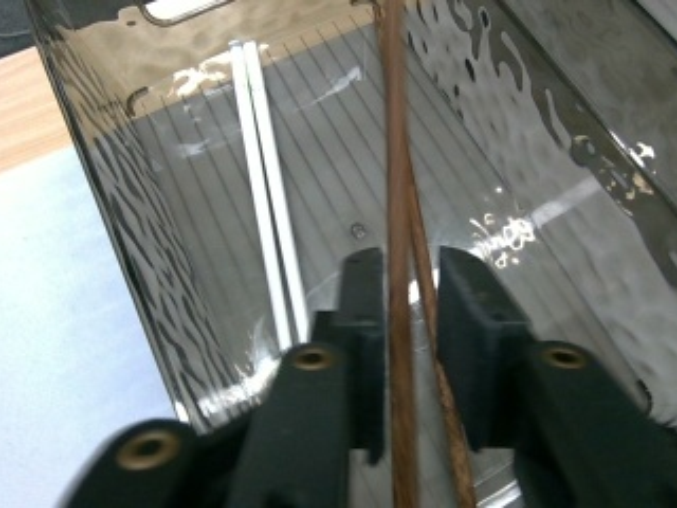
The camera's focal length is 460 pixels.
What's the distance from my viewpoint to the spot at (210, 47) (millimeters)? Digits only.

247

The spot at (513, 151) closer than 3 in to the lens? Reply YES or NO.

NO

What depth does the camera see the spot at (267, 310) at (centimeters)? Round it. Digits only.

20

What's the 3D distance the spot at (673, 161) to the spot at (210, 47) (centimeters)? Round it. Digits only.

22

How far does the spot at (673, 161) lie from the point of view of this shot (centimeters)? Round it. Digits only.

17

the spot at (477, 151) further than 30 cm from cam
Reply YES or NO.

NO

